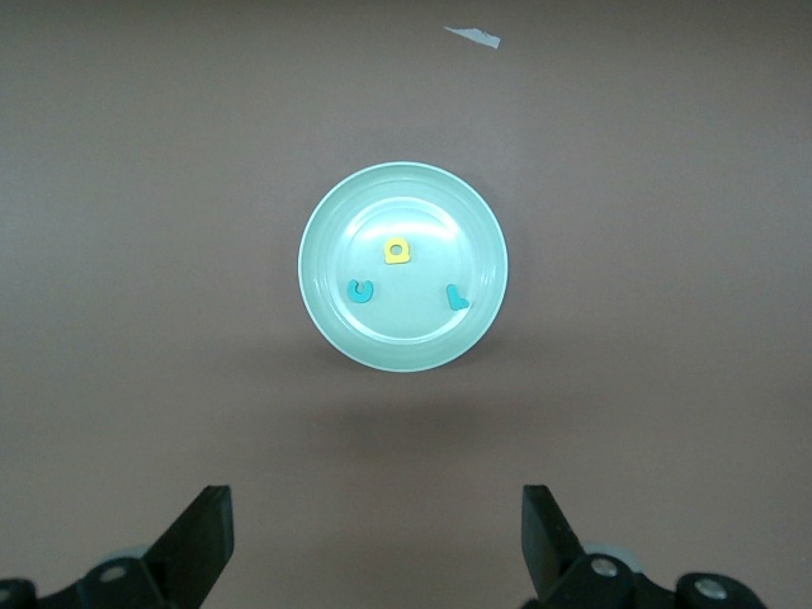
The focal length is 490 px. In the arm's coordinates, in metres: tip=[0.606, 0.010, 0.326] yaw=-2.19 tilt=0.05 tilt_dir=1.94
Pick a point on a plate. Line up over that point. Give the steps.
Plate: pixel (404, 253)
Spot straight below the gripper: (409, 330)
Error right in the image ~ -0.004 m
Error up in the image ~ 0.076 m
Image right, in the arm's axes = (cos(yaw), sin(yaw)) = (cos(-2.19), sin(-2.19)) = (-0.580, -0.814)
Image up, in the arm's axes = (-sin(yaw), cos(yaw)) = (0.814, -0.580)
Move = error right * image right + error up * image up = -0.004 * (-0.580, -0.814) + 0.076 * (0.814, -0.580) = (0.064, -0.041) m
Target = tip + move = (0.606, 0.010) + (0.064, -0.041) = (0.670, -0.031) m
Distance to move = sqrt(0.064**2 + (-0.041)**2) = 0.076 m
Lined up before moving (within 0.02 m)? 0.076 >= 0.02, so no
